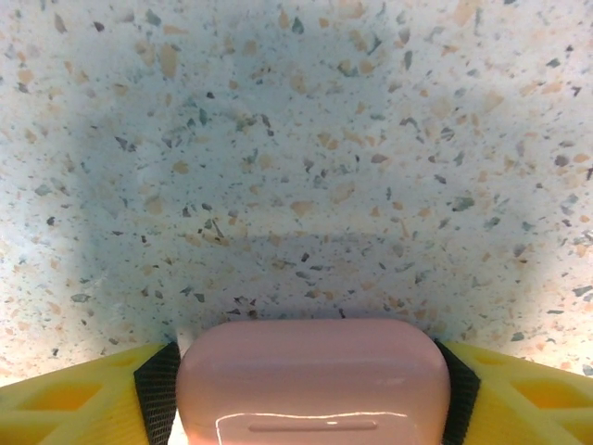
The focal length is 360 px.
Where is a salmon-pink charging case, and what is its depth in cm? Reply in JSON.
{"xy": [308, 382], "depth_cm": 7.1}
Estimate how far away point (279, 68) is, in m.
0.066
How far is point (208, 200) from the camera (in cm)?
7.6
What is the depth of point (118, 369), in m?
0.074
